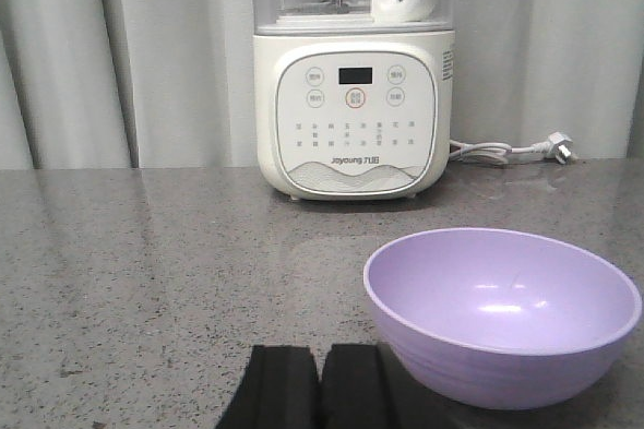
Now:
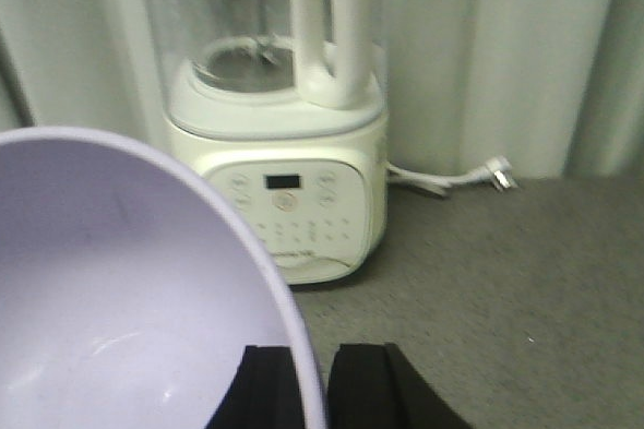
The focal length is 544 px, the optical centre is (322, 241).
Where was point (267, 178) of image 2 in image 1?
[341, 71]
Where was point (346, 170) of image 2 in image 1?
[416, 66]
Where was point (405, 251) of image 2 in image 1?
[468, 194]
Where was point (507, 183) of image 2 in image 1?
[570, 155]
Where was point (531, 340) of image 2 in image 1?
[605, 242]
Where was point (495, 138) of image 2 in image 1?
[553, 116]
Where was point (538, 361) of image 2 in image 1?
[616, 254]
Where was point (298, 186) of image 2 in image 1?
[369, 81]
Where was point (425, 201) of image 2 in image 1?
[486, 169]
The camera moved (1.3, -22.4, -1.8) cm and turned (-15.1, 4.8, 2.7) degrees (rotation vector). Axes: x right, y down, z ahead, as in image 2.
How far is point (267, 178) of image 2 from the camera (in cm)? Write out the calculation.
Match in image 1: (341, 71)
Lens distortion: small
Without the rotation = (341, 71) rotated by (15.1, -4.8, -2.7) degrees = (282, -105)
Shift in y = -105 − 178 = -283 px
Pixels from centre = -105 − 241 = -346 px
Depth = (focal length × move down − pixels from centre × move ahead) ÷ shift = (544 × (-22.4) − (-346) × (-1.8)) ÷ (-283) = (-12185.6 − 622.8) ÷ (-283) = -12808.4 ÷ (-283) = 45.3 cm
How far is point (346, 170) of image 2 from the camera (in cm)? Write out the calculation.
Match in image 1: (416, 66)
Lens distortion: small
Without the rotation = (416, 66) rotated by (15.1, -4.8, -2.7) degrees = (366, -112)
Shift in y = -112 − 170 = -282 px
Pixels from centre = -112 − 241 = -353 px
Depth = (focal length × move down − pixels from centre × move ahead) ÷ shift = (544 × (-22.4) − (-353) × (-1.8)) ÷ (-282) = (-12185.6 − 635.4) ÷ (-282) = -12821 ÷ (-282) = 45.5 cm
